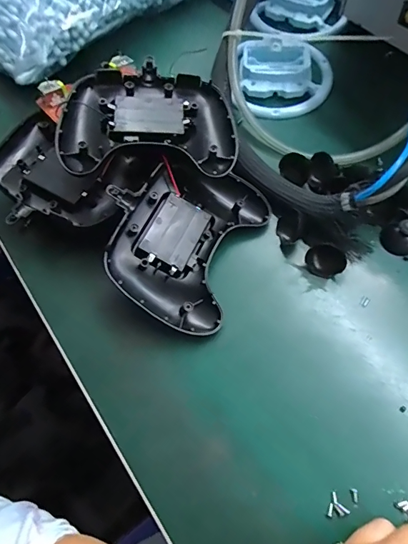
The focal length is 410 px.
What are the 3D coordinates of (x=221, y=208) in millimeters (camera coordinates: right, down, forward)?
(14, -49, 313)

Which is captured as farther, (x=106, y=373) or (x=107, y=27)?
(x=107, y=27)

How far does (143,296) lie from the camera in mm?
268

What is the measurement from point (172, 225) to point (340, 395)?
156 millimetres

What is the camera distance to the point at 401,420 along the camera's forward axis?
0.813 feet

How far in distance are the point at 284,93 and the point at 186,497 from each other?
32.6 cm

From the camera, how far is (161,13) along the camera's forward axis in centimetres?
42.3

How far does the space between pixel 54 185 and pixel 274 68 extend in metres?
0.217

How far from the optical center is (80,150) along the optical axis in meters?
0.280

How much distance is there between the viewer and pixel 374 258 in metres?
0.295

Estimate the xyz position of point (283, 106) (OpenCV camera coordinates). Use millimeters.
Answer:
(71, -149, 364)

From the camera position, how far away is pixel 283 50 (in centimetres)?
37.6

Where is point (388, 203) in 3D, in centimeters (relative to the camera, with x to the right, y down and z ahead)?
(13.4, -5.0, 29.8)

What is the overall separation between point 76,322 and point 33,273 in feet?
0.173

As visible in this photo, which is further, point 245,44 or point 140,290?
point 245,44

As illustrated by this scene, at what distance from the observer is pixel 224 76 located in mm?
353

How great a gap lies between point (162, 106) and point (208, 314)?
16.0 centimetres

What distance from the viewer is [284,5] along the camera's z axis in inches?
16.17

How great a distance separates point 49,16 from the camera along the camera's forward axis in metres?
0.353

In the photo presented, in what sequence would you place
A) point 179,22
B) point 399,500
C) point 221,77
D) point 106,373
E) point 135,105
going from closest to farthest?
1. point 399,500
2. point 106,373
3. point 135,105
4. point 221,77
5. point 179,22

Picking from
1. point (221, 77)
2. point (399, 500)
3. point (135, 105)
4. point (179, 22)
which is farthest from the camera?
point (179, 22)

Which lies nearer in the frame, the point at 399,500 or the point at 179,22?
the point at 399,500

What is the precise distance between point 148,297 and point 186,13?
344 mm
